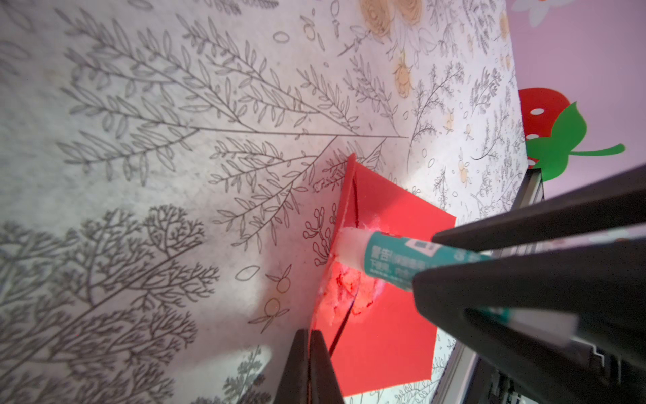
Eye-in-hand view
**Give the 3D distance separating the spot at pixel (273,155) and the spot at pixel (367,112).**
0.06 m

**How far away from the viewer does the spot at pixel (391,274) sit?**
0.09 m

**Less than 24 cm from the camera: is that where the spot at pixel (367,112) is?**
yes

